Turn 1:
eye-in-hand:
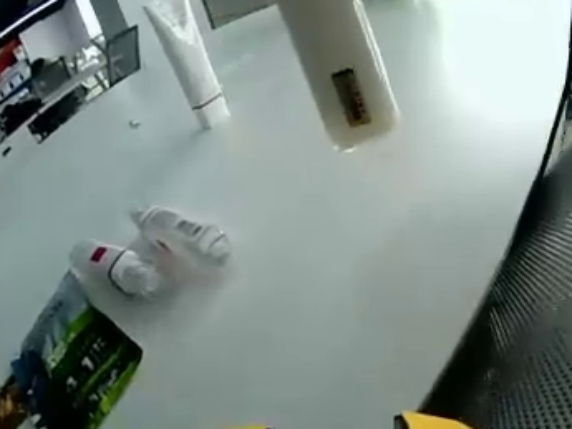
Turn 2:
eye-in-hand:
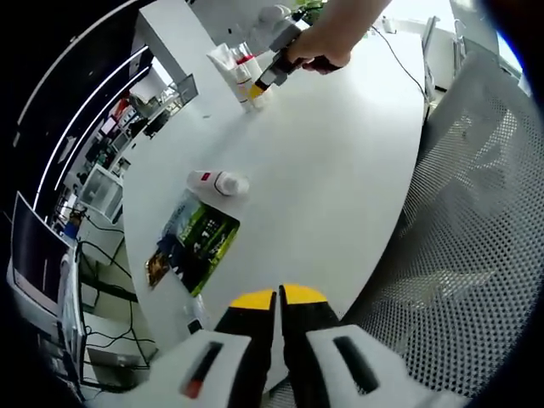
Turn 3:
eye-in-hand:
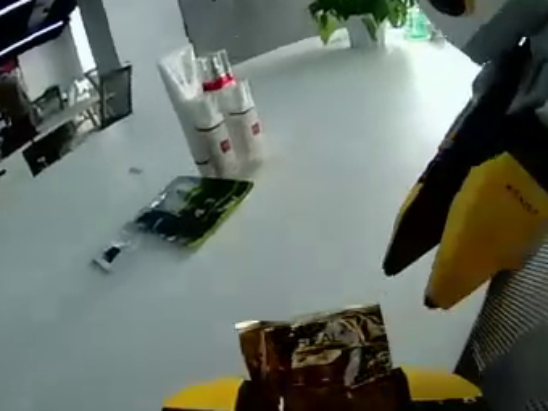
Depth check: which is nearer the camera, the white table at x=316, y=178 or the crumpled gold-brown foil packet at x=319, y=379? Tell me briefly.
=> The crumpled gold-brown foil packet, it seems.
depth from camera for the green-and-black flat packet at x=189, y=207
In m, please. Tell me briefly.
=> The camera is 0.415 m from the green-and-black flat packet at x=189, y=207.
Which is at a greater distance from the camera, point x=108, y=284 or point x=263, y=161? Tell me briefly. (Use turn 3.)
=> Point x=263, y=161, by depth.
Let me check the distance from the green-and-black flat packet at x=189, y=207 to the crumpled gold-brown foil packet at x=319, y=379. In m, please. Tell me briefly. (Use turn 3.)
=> 0.334 m
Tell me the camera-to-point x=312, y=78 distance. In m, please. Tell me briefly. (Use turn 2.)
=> 0.389 m from the camera.
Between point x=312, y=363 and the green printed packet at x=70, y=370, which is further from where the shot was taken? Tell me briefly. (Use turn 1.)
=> The green printed packet at x=70, y=370 is further.
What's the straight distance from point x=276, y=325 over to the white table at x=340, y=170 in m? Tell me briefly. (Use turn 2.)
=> They're about 0.183 m apart.
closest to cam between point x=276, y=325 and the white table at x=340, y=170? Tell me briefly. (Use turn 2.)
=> The closer one is point x=276, y=325.
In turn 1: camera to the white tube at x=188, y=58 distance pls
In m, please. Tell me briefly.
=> Its depth is about 0.371 m.
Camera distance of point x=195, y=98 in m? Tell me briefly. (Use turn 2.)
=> It's 0.898 m away.
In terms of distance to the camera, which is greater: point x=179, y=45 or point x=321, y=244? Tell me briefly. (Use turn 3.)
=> Point x=179, y=45 is farther.
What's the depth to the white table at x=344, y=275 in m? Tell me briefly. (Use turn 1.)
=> 0.208 m from the camera.
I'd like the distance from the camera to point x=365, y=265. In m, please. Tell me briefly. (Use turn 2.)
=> About 0.139 m.
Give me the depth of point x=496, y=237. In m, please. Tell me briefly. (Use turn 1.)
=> Approximately 0.194 m.
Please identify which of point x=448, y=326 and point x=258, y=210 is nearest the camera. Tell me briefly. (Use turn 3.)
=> That would be point x=448, y=326.
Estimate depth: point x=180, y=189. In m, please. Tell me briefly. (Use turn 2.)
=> 0.326 m, roughly.
